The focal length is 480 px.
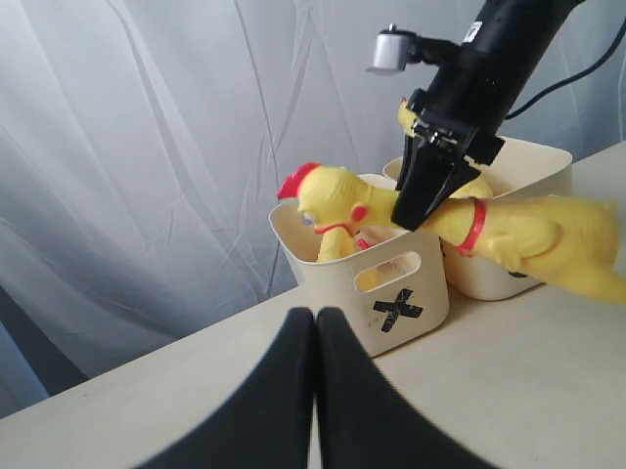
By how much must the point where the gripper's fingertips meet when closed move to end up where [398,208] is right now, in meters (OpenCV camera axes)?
(0.070, -0.035, 0.278)

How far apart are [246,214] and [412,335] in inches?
16.06

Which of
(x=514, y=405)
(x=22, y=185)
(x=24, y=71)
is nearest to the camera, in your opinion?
(x=514, y=405)

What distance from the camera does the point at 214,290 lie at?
36.16 inches

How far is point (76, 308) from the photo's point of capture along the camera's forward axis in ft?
3.040

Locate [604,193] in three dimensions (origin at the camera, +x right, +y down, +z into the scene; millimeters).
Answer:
(459, -29, 762)

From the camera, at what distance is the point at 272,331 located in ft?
2.238

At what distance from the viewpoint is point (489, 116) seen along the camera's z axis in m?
0.356

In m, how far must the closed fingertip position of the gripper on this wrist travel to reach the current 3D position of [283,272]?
0.817

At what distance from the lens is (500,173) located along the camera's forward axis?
0.733 meters

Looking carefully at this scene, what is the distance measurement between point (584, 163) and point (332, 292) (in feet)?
2.016

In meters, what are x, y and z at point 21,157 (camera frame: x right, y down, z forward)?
(-0.455, -0.086, 0.762)

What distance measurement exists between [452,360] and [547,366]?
0.307 ft

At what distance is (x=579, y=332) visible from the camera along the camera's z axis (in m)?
0.517

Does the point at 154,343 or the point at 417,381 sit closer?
the point at 417,381

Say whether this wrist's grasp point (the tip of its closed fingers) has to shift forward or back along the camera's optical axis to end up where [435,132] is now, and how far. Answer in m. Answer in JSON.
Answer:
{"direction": "forward", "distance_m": 0.239}

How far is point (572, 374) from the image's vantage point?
1.545 ft

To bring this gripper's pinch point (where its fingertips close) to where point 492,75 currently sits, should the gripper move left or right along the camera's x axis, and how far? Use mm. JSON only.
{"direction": "right", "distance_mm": 127}

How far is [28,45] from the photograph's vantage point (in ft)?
2.302

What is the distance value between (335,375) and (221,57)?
0.755 meters

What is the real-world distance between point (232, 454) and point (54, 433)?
69.2cm

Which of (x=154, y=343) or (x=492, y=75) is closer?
(x=492, y=75)

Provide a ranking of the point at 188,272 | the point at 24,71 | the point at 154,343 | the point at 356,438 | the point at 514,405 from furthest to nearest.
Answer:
the point at 154,343, the point at 188,272, the point at 24,71, the point at 514,405, the point at 356,438

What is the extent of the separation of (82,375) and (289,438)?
108.3cm

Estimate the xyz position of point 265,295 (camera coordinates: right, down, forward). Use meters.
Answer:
(-0.091, 0.163, 0.941)

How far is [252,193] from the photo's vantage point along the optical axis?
0.861 metres

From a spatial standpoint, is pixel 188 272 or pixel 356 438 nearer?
pixel 356 438
